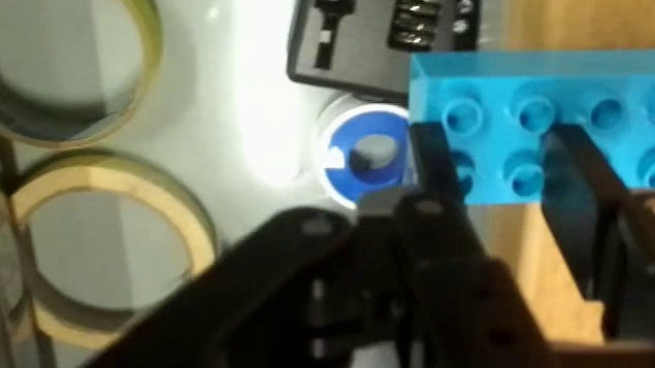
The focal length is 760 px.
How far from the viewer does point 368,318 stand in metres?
0.122

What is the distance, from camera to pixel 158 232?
374mm

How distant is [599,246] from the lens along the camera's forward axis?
0.136 metres

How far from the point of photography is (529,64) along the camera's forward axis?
16.7 centimetres

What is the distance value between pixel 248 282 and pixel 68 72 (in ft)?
0.859

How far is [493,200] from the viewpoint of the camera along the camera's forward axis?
0.171 m

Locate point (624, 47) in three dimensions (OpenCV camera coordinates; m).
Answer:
(0.073, -0.033, 0.179)

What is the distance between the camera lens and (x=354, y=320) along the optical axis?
0.398 feet

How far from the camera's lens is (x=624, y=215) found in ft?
0.408

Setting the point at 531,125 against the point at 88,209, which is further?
the point at 88,209

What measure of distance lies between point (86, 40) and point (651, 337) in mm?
282

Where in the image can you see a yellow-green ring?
(148, 24)

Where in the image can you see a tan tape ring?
(111, 174)

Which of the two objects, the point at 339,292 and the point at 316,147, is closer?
the point at 339,292

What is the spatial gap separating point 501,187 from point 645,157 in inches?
1.29

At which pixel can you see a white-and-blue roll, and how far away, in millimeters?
(363, 125), 335 millimeters

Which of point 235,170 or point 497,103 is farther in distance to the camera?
point 235,170

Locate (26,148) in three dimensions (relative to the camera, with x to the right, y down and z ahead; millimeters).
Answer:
(-136, -16, 352)

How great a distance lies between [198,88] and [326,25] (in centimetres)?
7.0

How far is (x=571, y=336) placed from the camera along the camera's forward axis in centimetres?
21.2
